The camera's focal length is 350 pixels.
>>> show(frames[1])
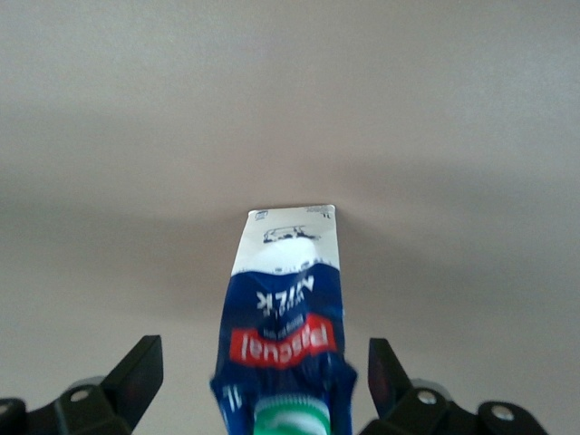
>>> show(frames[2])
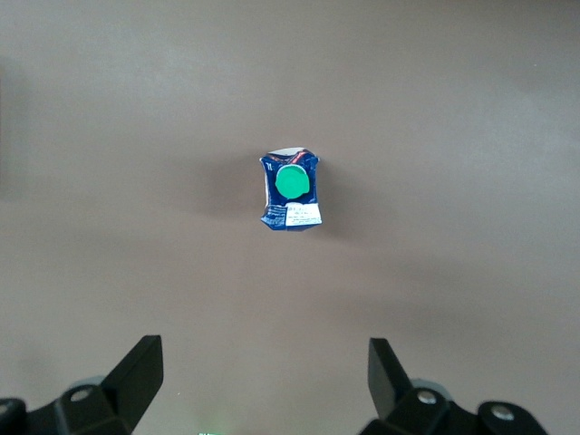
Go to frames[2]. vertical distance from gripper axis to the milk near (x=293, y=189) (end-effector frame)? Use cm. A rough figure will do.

up by 7

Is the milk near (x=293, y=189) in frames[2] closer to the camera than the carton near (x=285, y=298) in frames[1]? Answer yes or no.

No.

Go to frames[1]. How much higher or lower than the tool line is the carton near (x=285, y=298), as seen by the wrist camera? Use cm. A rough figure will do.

up by 2

